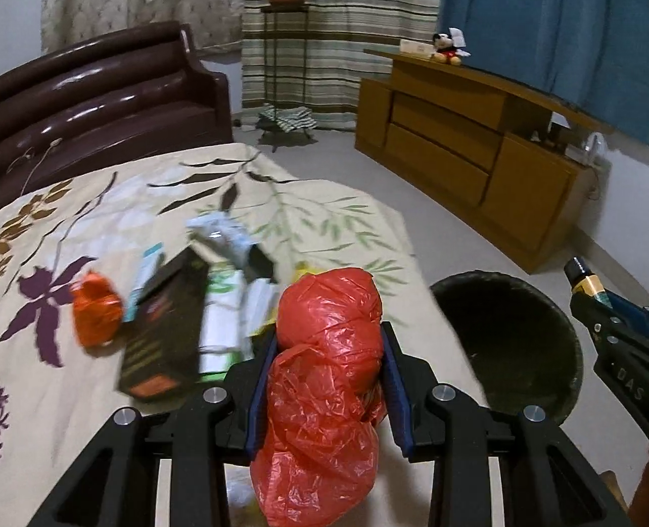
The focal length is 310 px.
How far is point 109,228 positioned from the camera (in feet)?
0.873

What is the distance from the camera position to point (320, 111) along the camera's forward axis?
2053 mm

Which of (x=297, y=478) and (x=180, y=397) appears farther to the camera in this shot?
(x=180, y=397)

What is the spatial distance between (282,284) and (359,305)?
4.95 inches

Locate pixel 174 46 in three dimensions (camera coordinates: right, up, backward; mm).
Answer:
(-1064, 1519, -1591)

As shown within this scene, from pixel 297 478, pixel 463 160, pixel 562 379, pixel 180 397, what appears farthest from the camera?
pixel 463 160

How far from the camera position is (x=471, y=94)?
102.3 centimetres

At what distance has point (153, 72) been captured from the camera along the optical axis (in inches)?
62.59

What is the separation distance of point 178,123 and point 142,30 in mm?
908

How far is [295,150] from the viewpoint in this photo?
1.896 meters

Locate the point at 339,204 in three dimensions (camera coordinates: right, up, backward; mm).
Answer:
(15, 59, -307)

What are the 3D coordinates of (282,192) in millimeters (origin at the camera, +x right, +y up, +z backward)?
(-46, 77, -329)

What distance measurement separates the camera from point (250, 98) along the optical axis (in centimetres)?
205.8

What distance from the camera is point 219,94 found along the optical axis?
1.536m

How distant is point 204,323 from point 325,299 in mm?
91

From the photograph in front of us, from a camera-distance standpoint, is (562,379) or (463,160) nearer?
(562,379)

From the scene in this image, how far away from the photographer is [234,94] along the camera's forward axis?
2.115 metres

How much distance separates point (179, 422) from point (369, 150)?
192.7cm

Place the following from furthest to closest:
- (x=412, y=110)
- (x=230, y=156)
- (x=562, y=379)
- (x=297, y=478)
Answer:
1. (x=412, y=110)
2. (x=230, y=156)
3. (x=562, y=379)
4. (x=297, y=478)

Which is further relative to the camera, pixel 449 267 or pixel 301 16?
pixel 301 16

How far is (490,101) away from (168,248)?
1.216m

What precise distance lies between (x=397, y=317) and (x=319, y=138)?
2.098 m

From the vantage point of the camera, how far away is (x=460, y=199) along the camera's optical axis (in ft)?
4.364
